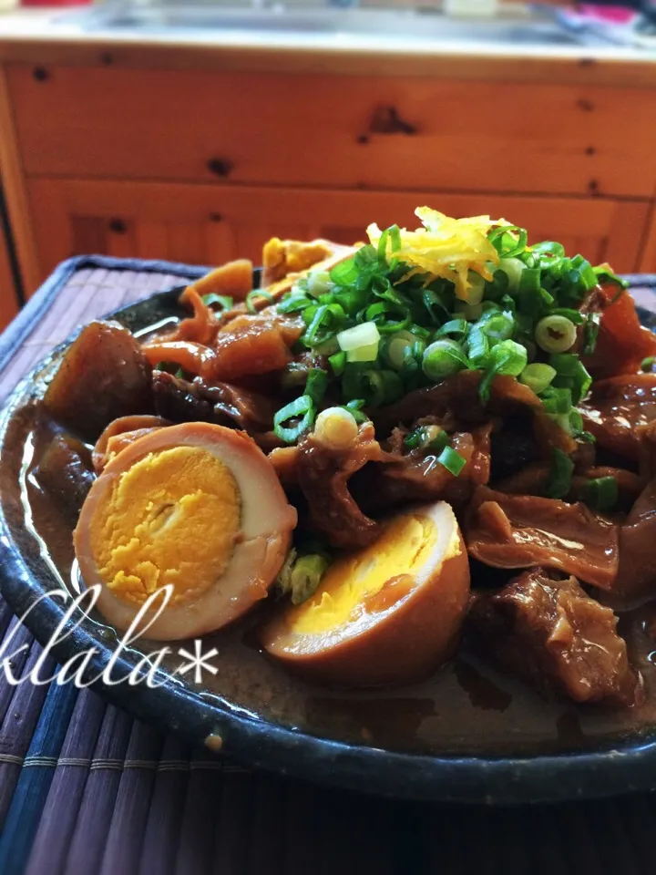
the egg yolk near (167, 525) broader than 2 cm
yes
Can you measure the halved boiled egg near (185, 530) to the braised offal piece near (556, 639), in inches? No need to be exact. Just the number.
3
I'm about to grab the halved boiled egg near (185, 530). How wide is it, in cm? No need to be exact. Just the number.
4
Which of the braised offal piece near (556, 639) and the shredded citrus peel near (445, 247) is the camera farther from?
shredded citrus peel
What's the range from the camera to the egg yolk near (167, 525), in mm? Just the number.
219
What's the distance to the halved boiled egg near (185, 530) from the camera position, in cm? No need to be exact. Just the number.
22
